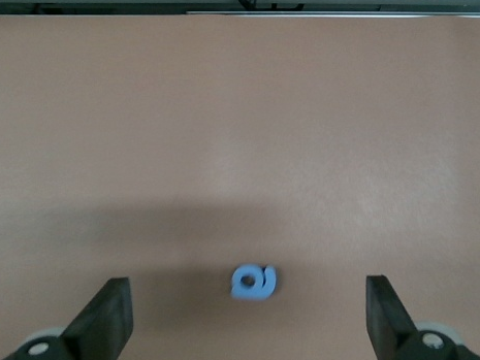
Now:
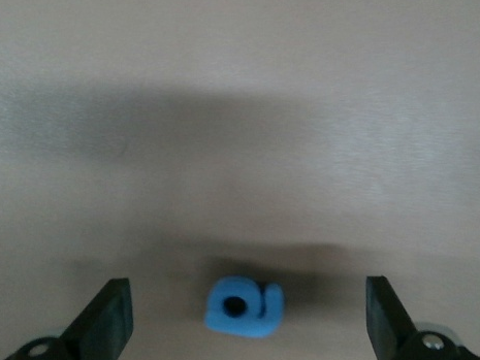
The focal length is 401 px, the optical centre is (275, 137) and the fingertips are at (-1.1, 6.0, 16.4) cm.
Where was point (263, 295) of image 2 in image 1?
[264, 273]
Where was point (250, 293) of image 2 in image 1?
[256, 273]
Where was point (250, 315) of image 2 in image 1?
[257, 286]
